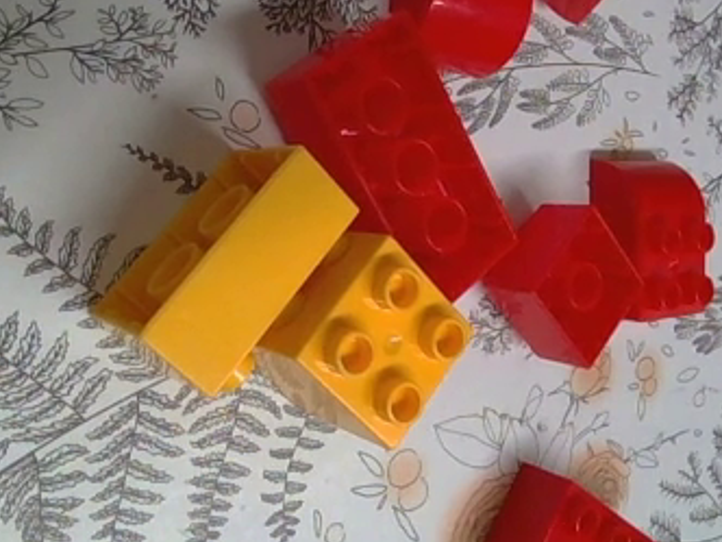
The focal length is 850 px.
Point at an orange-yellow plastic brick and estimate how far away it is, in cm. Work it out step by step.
Location: (240, 247)
Edges: (160, 353), (323, 170)
Span in pixels = sqrt((323 - 160)^2 + (353 - 170)^2) = 245 px
Actual span: about 4.7 cm
Depth = focal length * actual span / span in pixels = 850 * 4.7 / 245 = 16.3 cm
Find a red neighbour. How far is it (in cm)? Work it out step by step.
Location: (564, 288)
Edges: (525, 340), (606, 224)
Span in pixels = sqrt((606 - 525)^2 + (340 - 224)^2) = 141 px
Actual span: about 3.8 cm
Depth = focal length * actual span / span in pixels = 850 * 3.8 / 141 = 22.9 cm
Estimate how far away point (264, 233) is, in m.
0.161
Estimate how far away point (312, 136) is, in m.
0.186
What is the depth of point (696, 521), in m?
0.294
